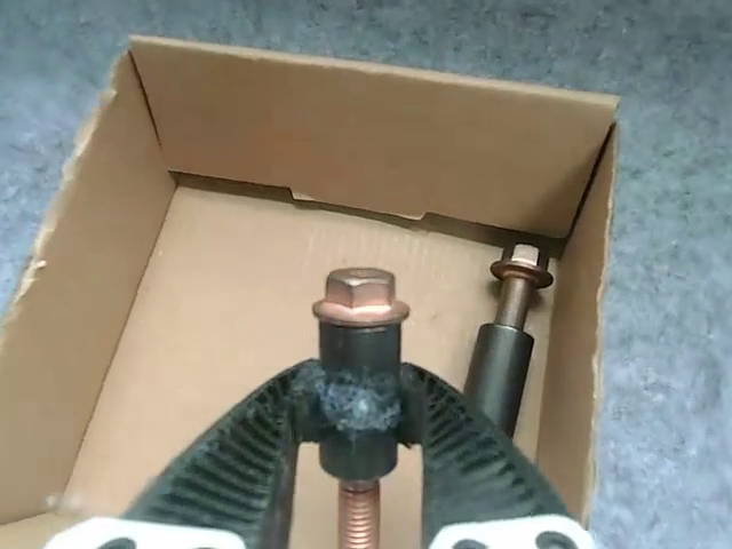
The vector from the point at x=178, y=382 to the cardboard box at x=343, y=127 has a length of 10.3 centimeters.
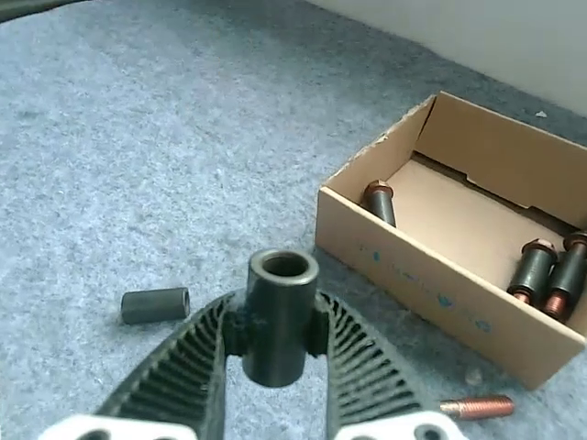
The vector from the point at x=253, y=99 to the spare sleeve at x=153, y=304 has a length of 24.5 centimeters.
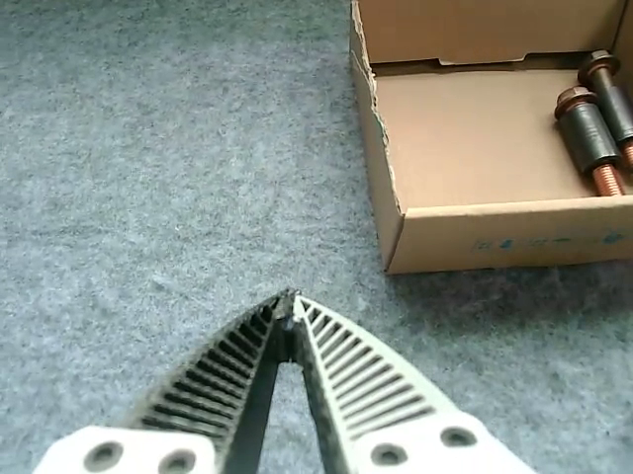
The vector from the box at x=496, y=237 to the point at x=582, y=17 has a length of 16.0 centimeters.
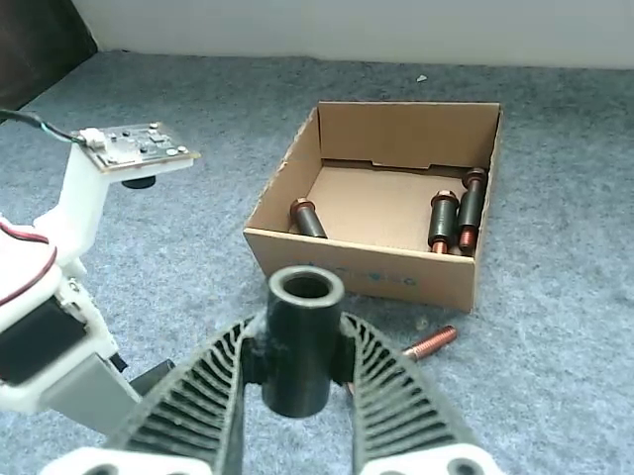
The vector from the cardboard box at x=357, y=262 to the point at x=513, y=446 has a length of 13.0 centimeters.
